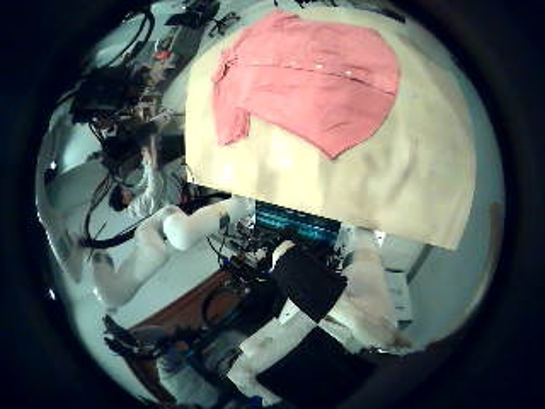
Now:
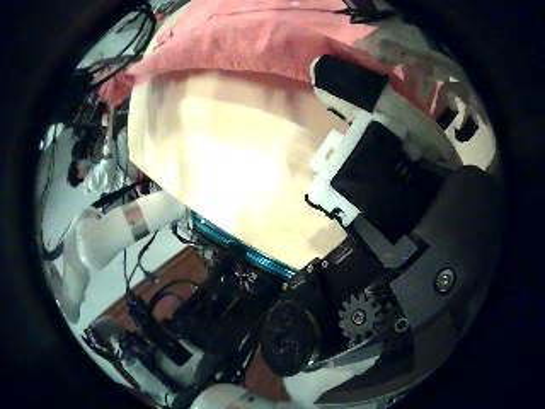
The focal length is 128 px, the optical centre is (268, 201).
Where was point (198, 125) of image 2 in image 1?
[271, 153]
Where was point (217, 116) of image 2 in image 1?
[283, 148]
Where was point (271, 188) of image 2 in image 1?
[315, 176]
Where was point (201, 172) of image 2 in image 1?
[275, 177]
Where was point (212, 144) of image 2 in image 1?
[281, 161]
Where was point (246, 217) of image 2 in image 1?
[303, 195]
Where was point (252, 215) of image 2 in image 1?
[307, 192]
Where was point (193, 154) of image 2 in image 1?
[268, 168]
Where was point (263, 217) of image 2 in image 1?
[312, 192]
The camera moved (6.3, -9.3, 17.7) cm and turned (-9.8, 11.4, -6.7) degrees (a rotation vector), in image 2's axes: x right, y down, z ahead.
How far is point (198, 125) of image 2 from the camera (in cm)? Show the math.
Same point in image 1: (271, 153)
Lens distortion: too large to triangulate
Estimated depth ≈ 15.6 cm
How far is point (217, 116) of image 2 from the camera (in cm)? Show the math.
Same point in image 1: (283, 148)
Lens distortion: too large to triangulate
Estimated depth ≈ 13.9 cm
